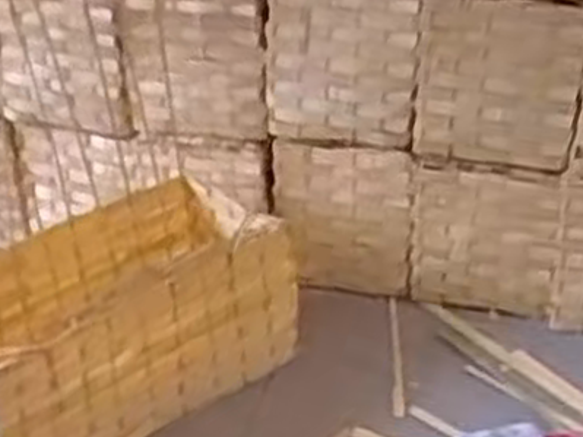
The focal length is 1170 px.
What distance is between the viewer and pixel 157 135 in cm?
154.7

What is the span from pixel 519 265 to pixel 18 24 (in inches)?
27.52

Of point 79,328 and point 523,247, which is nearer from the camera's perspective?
point 79,328

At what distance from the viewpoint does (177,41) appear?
149.8 centimetres

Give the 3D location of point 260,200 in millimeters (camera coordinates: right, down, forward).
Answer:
(-42, -23, 1575)

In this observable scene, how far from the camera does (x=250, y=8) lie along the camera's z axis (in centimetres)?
147.5

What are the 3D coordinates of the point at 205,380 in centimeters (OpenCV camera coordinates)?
(-10.3, 19.5, 139.0)

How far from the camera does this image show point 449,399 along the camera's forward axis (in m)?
1.387

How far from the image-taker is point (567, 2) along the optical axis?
4.286 ft

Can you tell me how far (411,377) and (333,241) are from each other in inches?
9.07

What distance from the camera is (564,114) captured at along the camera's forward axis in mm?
1374

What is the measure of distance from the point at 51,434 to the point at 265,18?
587mm

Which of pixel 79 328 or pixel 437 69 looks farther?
pixel 437 69

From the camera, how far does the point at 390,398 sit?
1383mm

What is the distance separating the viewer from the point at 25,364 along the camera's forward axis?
1.179 m

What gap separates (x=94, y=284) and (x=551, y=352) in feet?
1.913

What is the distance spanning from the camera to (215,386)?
140.3cm

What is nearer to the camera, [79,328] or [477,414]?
[79,328]

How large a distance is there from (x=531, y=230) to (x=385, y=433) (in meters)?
0.319

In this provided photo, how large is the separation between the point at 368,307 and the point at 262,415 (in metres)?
0.239

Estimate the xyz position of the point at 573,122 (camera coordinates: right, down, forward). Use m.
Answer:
(0.326, -0.111, 1.375)
